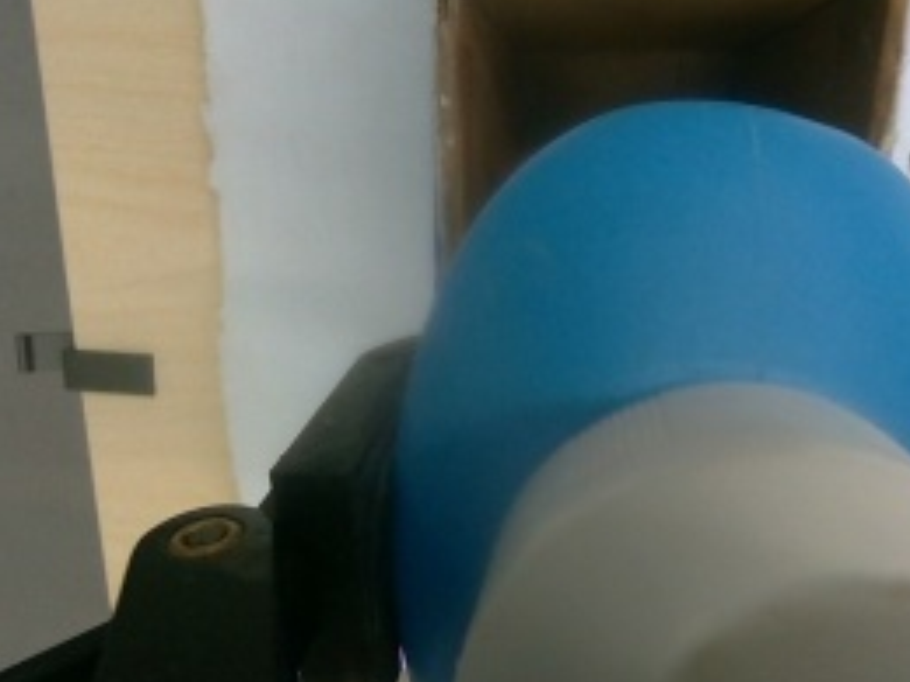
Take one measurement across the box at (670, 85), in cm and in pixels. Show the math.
Actual size: about 9.9 cm
Edge pixels: (439, 85), (894, 85)
Size in the image = 894 - 439 = 455 px
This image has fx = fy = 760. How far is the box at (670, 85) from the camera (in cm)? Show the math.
Distance = focal length * actual size / size in the image = 760 * 9.9 / 455 = 16.5 cm
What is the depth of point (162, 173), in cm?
34.7
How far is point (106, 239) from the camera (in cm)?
35.7
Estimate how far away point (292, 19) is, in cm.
32.2
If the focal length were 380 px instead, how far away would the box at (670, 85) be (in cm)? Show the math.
Distance = focal length * actual size / size in the image = 380 * 9.9 / 455 = 8.3 cm
